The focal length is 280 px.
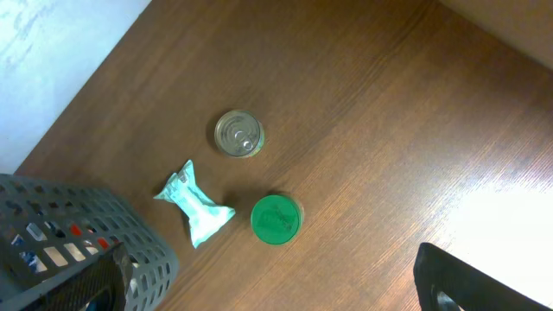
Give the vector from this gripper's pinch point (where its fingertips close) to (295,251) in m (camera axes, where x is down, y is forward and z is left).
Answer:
(0.118, 0.347, -0.035)

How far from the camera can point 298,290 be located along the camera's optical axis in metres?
0.436

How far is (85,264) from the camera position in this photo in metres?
0.075

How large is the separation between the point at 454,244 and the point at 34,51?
70.0 centimetres

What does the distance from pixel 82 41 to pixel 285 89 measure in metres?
0.361

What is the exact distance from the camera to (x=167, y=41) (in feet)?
1.692

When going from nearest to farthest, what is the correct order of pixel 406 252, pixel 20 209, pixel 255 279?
pixel 20 209 → pixel 406 252 → pixel 255 279

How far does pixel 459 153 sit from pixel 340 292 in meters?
0.275

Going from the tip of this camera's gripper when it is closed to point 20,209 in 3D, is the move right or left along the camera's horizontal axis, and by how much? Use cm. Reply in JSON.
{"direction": "left", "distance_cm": 26.3}

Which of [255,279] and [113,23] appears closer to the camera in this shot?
[255,279]

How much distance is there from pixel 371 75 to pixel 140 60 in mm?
416

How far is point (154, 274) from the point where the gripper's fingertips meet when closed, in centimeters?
35.1

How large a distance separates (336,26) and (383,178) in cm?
26.0

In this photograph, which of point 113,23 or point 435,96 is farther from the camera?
point 113,23

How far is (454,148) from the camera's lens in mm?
417

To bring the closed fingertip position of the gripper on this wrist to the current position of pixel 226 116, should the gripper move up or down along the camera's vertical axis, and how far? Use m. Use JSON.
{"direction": "up", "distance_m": 0.096}

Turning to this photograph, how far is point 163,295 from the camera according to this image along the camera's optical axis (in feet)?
1.350

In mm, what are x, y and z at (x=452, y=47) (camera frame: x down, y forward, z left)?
(-165, 429, -276)

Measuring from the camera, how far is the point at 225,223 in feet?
1.526

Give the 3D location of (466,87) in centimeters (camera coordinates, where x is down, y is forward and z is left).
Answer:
(-10.2, 42.1, -29.1)

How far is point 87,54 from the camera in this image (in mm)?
503

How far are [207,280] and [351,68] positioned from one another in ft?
1.375

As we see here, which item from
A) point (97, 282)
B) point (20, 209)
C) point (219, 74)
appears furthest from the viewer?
point (219, 74)

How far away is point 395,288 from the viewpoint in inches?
16.25

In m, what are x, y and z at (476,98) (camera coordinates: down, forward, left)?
(-0.084, 0.417, -0.304)

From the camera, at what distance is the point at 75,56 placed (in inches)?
19.25

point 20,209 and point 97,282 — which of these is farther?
point 20,209
